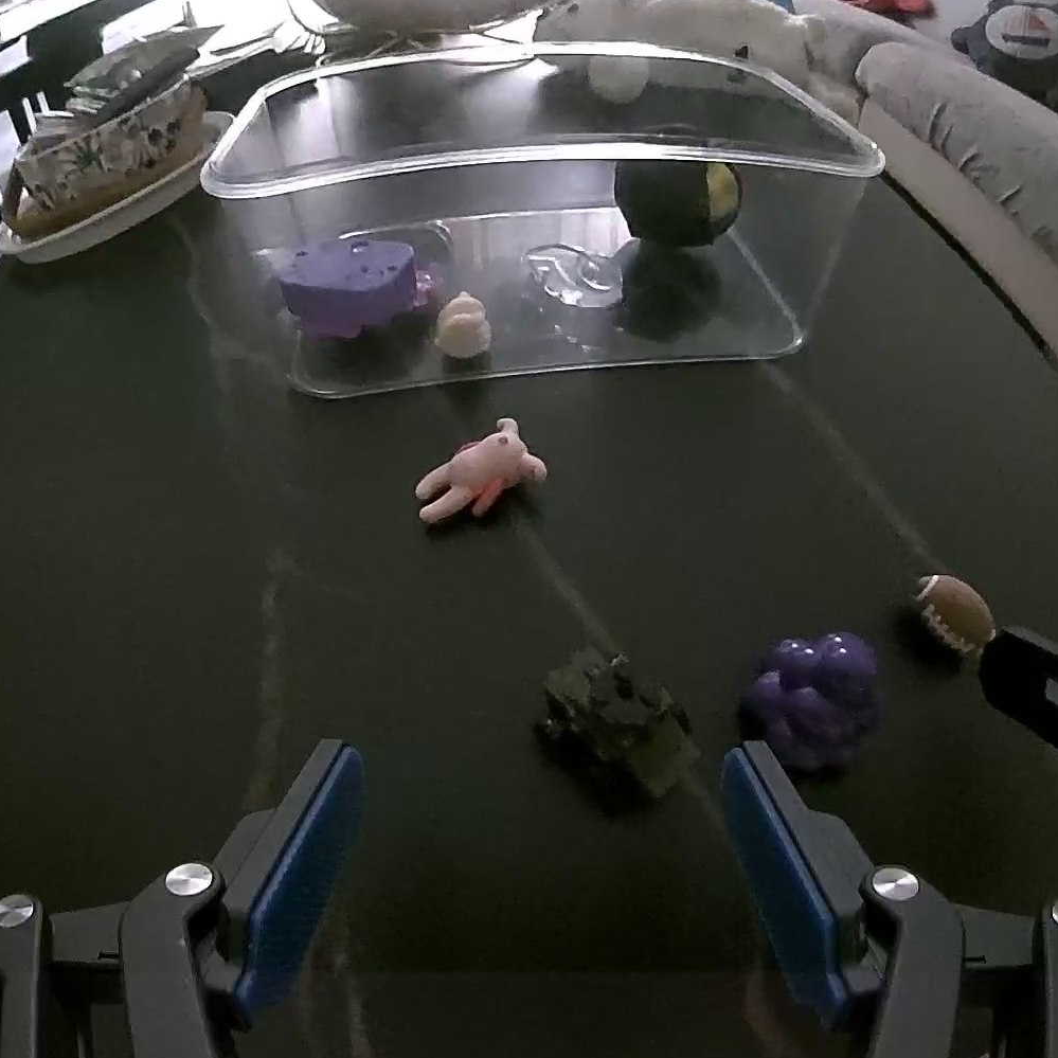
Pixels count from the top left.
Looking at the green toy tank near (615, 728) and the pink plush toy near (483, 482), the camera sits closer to the green toy tank.
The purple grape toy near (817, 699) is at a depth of 14.9 centimetres.
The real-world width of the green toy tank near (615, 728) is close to 4.1 centimetres.
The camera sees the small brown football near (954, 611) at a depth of 17.0 centimetres.
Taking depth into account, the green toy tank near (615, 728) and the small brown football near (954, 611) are 11.4 centimetres apart.
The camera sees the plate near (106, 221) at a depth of 30.9 centimetres.
